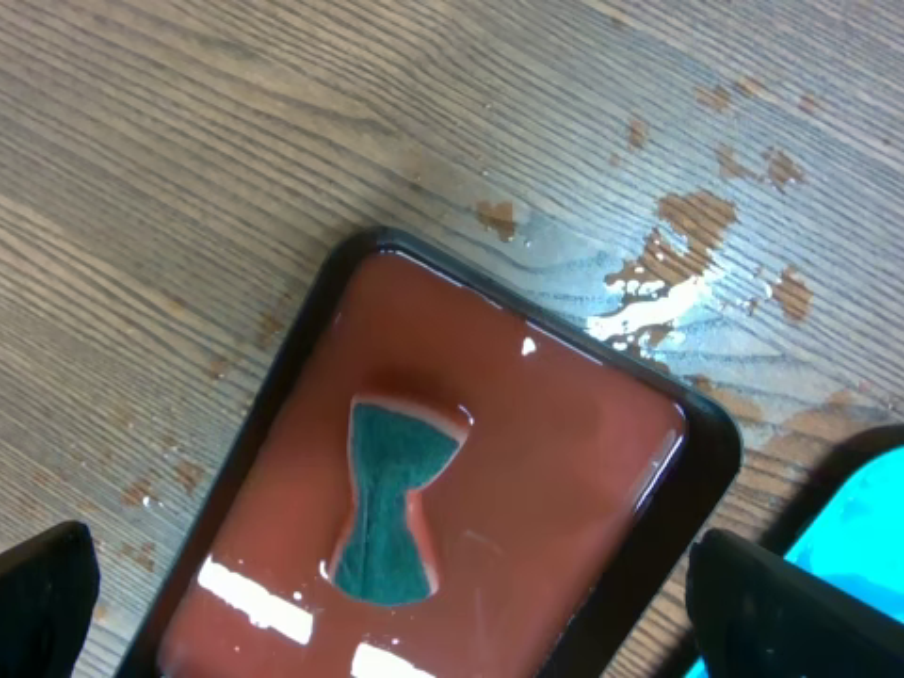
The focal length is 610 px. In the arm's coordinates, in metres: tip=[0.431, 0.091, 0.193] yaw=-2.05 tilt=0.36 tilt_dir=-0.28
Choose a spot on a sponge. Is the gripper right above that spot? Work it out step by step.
Sponge: pixel (405, 434)
Spot straight below the gripper: (423, 371)
Gap right in the picture ≈ -0.007 m
Gap up in the picture ≈ -0.023 m
Picture right, in the arm's axes = (cos(yaw), sin(yaw)) = (cos(-2.05), sin(-2.05)) = (-0.461, -0.887)
Picture up, in the arm's axes = (-sin(yaw), cos(yaw)) = (0.887, -0.461)
Move = gap right × picture right + gap up × picture up = -0.007 × (-0.461, -0.887) + (-0.023) × (0.887, -0.461) = (-0.017, 0.017) m
Goal = tip + move = (0.431, 0.091) + (-0.017, 0.017) = (0.414, 0.108) m
Length of the move = √((-0.017)² + 0.017²) = 0.024 m
Lined up (within 0.02 m)? 0.024 ≥ 0.02, so no
